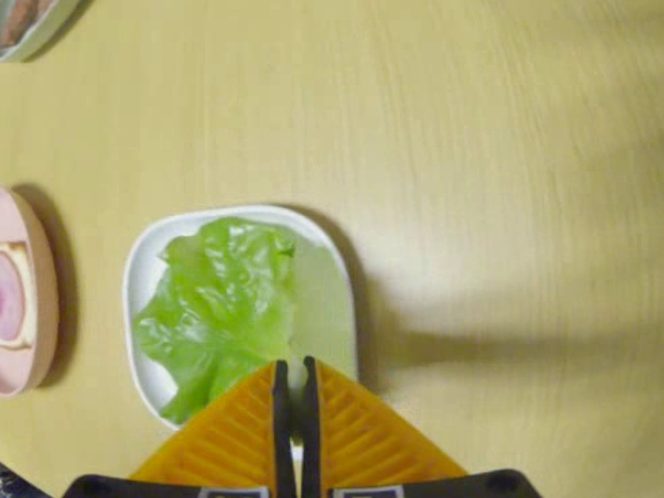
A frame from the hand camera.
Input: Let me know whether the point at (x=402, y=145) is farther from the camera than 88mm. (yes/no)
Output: yes
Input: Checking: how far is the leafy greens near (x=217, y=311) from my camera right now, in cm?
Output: 20.0cm
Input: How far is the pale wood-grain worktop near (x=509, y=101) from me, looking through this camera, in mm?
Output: 190mm
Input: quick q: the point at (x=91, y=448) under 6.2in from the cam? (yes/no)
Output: no
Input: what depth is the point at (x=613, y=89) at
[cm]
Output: 17.0cm
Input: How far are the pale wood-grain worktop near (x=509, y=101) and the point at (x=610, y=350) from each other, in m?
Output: 0.143m
